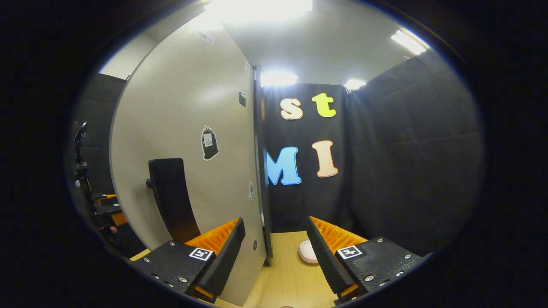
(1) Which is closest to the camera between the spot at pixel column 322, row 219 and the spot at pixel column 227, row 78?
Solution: Comparing the spot at pixel column 322, row 219 and the spot at pixel column 227, row 78, the smaller distance from the camera belongs to the spot at pixel column 227, row 78.
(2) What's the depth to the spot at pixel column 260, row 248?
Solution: The z-distance from the camera to the spot at pixel column 260, row 248 is 0.331 m.
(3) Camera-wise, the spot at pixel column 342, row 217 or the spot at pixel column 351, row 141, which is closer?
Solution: Between the spot at pixel column 342, row 217 and the spot at pixel column 351, row 141, the one closer to the camera is the spot at pixel column 342, row 217.
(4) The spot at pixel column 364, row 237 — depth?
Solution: The distance between the lens and the spot at pixel column 364, row 237 is 0.668 m.
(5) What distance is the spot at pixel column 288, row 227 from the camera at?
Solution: The camera is separated from the spot at pixel column 288, row 227 by 0.850 m.
